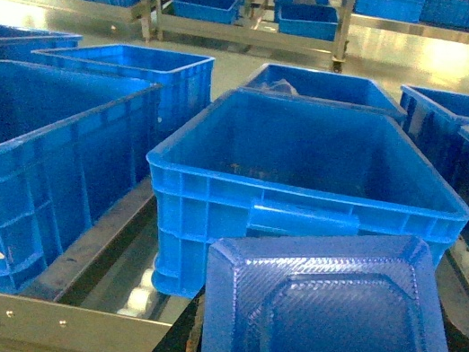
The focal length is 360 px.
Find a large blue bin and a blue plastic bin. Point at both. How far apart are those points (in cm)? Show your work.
Large blue bin: pixel (438, 113), depth ~ 81.4 cm
Blue plastic bin: pixel (290, 301), depth ~ 6.4 cm
Gap in the image plane ~ 42.7 cm
Depth gap = 81.4 - 6.4 = 75.0 cm
Straight-line distance = sqrt(gap in the image plane**2 + depth gap**2) = sqrt(42.7**2 + 75.0**2) = 86.3 cm
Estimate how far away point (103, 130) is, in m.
0.510
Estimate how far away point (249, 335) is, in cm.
6.3
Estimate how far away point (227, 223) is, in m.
0.361
